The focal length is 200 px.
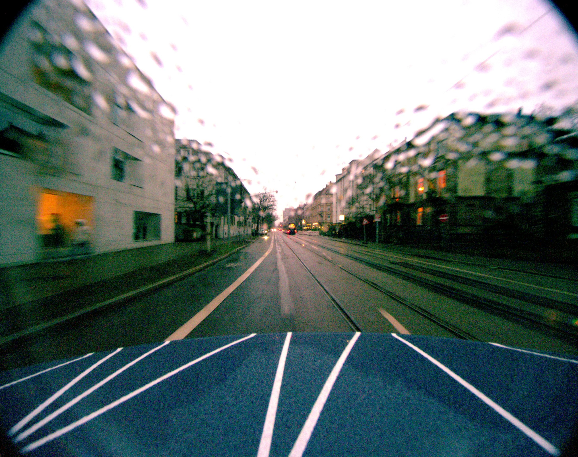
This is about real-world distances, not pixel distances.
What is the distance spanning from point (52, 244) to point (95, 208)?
264 centimetres

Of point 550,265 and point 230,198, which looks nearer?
point 550,265

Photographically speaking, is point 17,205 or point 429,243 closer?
point 17,205

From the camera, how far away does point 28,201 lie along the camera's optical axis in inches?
310

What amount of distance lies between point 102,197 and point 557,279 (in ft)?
68.0

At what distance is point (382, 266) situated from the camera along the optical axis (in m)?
9.07

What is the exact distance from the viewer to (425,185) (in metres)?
24.7

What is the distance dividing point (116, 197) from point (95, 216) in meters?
1.88

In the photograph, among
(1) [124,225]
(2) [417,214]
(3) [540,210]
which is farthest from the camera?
(2) [417,214]

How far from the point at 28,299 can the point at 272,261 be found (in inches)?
299

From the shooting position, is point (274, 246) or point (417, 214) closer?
point (274, 246)

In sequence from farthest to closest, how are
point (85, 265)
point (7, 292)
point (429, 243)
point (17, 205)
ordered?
point (429, 243) → point (85, 265) → point (17, 205) → point (7, 292)

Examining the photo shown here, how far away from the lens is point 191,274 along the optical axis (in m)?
7.52

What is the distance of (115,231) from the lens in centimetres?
1212

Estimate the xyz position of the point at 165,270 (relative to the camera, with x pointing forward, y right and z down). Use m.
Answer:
(8.11, -4.97, 1.60)

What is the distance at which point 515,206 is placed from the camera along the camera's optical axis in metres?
21.3

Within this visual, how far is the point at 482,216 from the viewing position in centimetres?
2106

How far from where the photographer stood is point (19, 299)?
4.74 metres

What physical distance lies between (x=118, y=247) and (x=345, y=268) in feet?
43.8

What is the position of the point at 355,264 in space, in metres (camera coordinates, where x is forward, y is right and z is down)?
(9.43, 3.02, 1.57)

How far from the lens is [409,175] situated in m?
27.4

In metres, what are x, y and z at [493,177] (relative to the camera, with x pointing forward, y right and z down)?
(21.08, 21.13, -5.50)

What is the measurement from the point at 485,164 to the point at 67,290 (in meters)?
31.6
